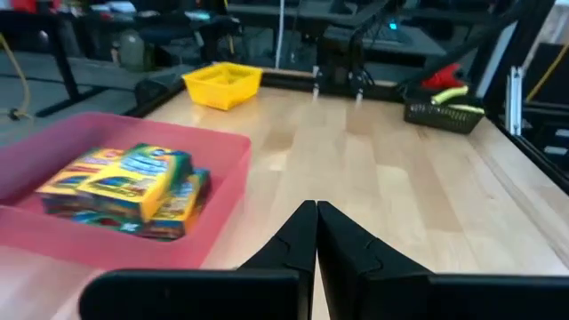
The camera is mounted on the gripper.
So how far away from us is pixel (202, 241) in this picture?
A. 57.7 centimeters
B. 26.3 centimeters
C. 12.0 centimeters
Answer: B
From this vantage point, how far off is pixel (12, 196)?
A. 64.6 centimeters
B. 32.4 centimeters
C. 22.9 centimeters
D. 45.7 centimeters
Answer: B
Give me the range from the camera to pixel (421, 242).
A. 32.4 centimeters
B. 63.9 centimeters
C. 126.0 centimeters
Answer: A
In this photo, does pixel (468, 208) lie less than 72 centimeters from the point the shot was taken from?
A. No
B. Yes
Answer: B
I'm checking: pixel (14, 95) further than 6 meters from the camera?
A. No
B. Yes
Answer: A
